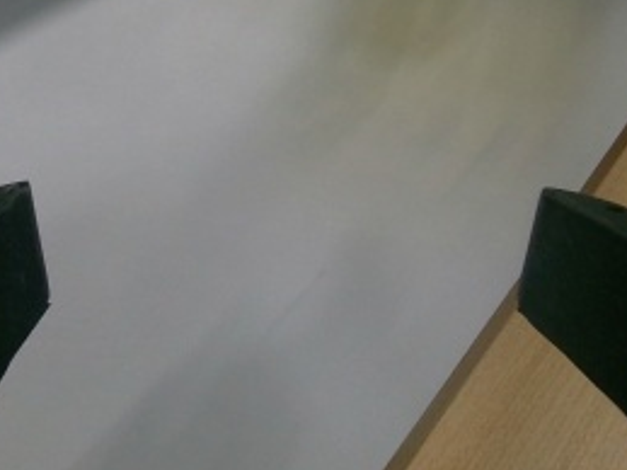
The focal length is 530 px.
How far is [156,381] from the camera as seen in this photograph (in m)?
0.14

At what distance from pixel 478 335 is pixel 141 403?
0.10 m

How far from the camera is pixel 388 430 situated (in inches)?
5.49

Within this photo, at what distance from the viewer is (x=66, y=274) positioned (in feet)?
0.49

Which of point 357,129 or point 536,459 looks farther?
point 357,129

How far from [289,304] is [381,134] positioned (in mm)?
77

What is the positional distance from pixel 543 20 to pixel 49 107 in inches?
8.43

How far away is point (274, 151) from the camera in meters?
0.18

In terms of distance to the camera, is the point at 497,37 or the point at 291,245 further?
the point at 497,37

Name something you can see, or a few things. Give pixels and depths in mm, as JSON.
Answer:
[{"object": "wooden strip", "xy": [512, 415], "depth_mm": 164}]

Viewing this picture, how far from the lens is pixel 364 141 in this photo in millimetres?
193

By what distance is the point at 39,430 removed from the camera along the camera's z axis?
0.413 ft

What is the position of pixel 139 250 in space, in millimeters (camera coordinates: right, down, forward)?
(-54, 5, 157)

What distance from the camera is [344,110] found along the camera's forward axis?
0.20 metres

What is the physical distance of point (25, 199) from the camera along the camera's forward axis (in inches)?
3.44

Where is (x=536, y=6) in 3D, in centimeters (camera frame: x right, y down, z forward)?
(10.1, -10.5, 25.0)

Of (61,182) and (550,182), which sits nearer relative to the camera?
(61,182)

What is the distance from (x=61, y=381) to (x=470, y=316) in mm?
116
